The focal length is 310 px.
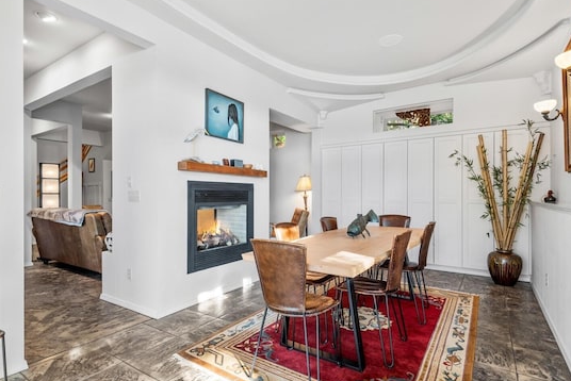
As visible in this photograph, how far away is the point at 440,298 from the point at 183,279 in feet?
9.25

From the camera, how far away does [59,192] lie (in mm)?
7973

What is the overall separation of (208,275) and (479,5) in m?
3.87

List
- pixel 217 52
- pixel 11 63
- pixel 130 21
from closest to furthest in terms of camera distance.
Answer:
pixel 11 63 → pixel 130 21 → pixel 217 52

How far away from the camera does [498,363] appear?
2.15 metres

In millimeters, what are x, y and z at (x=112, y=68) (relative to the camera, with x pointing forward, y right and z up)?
(3422, -1937, 1362)

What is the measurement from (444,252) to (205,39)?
176 inches

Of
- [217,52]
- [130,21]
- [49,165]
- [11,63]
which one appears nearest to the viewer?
[11,63]

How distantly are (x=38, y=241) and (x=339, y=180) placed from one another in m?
5.36

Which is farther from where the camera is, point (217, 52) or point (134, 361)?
point (217, 52)

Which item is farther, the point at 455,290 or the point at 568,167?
the point at 455,290

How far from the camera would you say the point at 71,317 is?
2.89m

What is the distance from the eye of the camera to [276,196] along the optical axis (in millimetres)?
7546

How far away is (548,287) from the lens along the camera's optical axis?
2.91m

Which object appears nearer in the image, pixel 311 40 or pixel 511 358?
pixel 511 358

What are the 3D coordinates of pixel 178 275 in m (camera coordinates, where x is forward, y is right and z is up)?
(3.14, -1.10, -0.87)

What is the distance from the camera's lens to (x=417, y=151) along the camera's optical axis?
5.07 m

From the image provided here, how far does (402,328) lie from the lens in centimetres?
271

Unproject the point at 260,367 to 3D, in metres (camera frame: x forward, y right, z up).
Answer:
(2.07, -0.17, -1.19)

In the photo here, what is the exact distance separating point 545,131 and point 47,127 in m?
8.21

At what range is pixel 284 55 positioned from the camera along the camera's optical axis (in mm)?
4133

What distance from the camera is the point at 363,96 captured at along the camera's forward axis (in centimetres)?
539

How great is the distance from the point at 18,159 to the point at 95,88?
3.63 meters
